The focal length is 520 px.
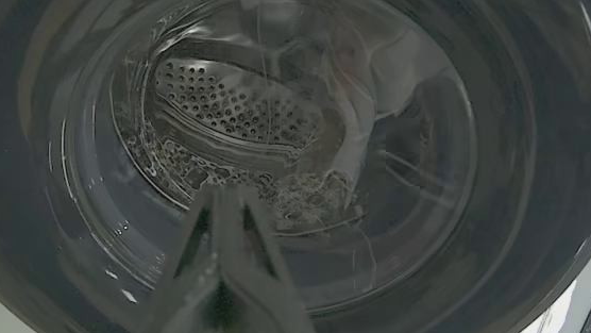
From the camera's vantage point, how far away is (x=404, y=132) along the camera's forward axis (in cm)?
38.8

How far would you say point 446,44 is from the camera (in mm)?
334

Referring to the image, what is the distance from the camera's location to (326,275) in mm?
470

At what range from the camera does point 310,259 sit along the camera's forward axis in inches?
18.44

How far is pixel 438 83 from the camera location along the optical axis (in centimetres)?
35.6

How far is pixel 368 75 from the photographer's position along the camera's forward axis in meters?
0.368

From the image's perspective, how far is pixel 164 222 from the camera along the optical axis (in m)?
0.444

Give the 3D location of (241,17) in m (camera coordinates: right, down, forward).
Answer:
(-0.035, -0.097, 0.339)

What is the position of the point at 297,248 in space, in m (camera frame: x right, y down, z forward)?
(0.001, 0.073, 0.465)

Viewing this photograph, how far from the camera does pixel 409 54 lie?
0.349 metres

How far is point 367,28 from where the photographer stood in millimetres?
343
